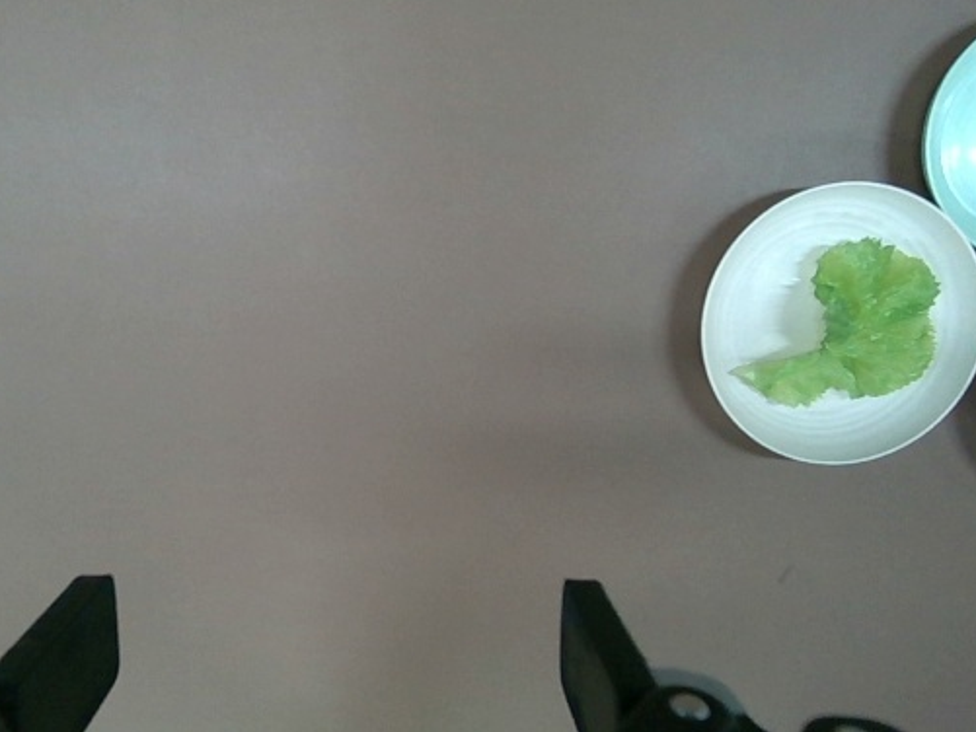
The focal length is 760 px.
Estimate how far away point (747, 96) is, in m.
0.597
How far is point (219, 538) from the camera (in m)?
0.658
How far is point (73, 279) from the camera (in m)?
0.630
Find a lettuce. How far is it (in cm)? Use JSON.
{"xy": [867, 320], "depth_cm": 60.2}
